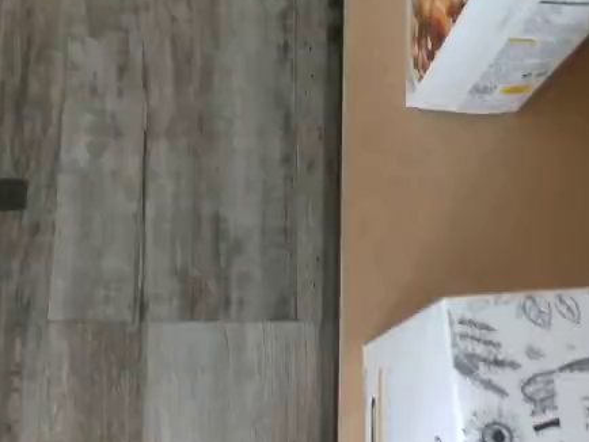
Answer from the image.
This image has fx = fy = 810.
Question: From this vantage point, how far off is the surface at (574, 205) in centimeters? Answer in a sentence.
Answer: Measured from the camera, the surface at (574, 205) is 40.6 cm away.

Question: Taking the surface at (428, 220) as the closer one, how much farther is the surface at (154, 262) in centimeters? Answer in a sentence.
Answer: The additional distance from the camera to the surface at (154, 262), beyond the surface at (428, 220), is 6.2 cm.

Question: Looking at this photo, what's the depth of the surface at (30, 71) in centimeters? Use a full sentence.
Answer: The distance from the camera to the surface at (30, 71) comes out to 48.5 cm.

Question: Find which of the surface at (567, 25) and the surface at (421, 365) lies farther from the camera. Answer in a sentence.
Answer: Of the surface at (567, 25) and the surface at (421, 365), the more remote from the camera is the surface at (567, 25).

Question: At what distance from the camera does the surface at (117, 285) appear in centimeters? Answer in a sentence.
Answer: The z-distance from the camera to the surface at (117, 285) is 45.8 cm.

Question: How far is the surface at (117, 285) located from the surface at (428, 220) in centimeters? Answer in a sentence.
Answer: The direct distance between the surface at (117, 285) and the surface at (428, 220) works out to 17.8 cm.

